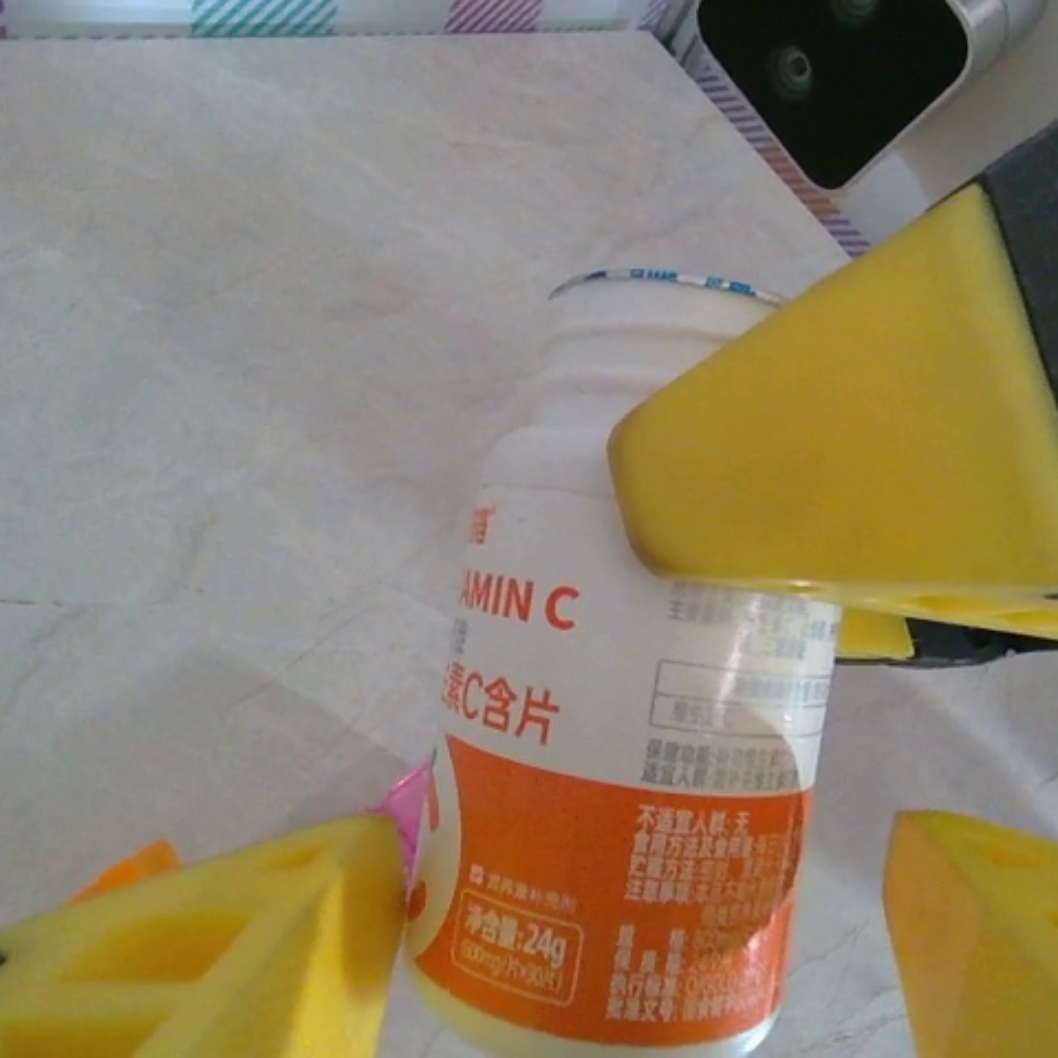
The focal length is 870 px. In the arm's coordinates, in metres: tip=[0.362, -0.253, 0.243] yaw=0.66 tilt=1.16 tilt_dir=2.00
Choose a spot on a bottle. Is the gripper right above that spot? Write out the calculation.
Bottle: at (602, 893)
Going straight down, the gripper lands at: (645, 859)
Gap right in the image: about -0.010 m
Gap up in the image: about -0.006 m
Image right, in the arm's axes = (cos(yaw), sin(yaw)) = (cos(0.66), sin(0.66)) = (0.790, 0.613)
Image up, in the arm's axes = (-sin(yaw), cos(yaw)) = (-0.613, 0.790)
Move = gap right * image right + gap up * image up = -0.010 * (0.790, 0.613) + (-0.006) * (-0.613, 0.790) = (-0.004, -0.011) m
Target = tip + move = (0.362, -0.253) + (-0.004, -0.011) = (0.358, -0.264) m
Distance to move = sqrt((-0.004)^2 + (-0.011)^2) = 0.012 m
Lined up (within 0.02 m)? 0.012 < 0.02, so yes
